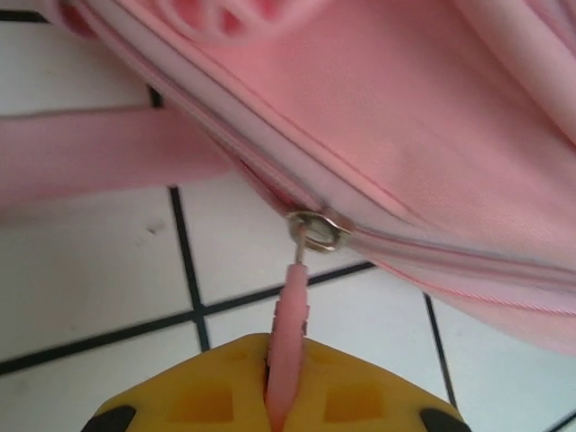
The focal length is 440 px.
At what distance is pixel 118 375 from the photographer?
0.13 m

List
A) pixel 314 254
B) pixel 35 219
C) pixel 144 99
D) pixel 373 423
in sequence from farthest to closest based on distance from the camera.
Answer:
pixel 314 254 → pixel 144 99 → pixel 35 219 → pixel 373 423

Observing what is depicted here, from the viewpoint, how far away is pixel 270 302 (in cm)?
15.4

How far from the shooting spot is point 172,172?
0.466 feet

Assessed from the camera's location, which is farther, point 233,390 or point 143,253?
point 143,253

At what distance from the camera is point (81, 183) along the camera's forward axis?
12.8 cm

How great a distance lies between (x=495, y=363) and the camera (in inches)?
8.15

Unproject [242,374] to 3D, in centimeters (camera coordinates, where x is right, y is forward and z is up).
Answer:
(-0.8, 7.3, -2.6)

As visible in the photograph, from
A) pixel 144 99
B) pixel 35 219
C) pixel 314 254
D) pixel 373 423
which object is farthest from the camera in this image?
pixel 314 254

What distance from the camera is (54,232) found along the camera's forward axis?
12.2 cm

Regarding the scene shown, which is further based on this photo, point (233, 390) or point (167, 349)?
point (167, 349)

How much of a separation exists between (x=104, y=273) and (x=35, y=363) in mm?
30

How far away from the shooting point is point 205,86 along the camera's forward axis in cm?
7.7

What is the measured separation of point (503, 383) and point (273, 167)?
0.593 feet

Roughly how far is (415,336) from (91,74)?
6.16 inches

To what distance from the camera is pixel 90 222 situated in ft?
0.42

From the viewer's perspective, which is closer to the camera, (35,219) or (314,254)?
(35,219)

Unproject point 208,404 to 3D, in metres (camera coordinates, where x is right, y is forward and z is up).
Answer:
(-0.013, 0.072, -0.031)

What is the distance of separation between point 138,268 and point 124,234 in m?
0.01

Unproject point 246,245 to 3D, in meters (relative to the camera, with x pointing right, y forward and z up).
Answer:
(-0.014, 0.153, -0.010)

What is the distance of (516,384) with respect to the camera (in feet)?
0.70

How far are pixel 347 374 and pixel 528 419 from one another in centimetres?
18.3
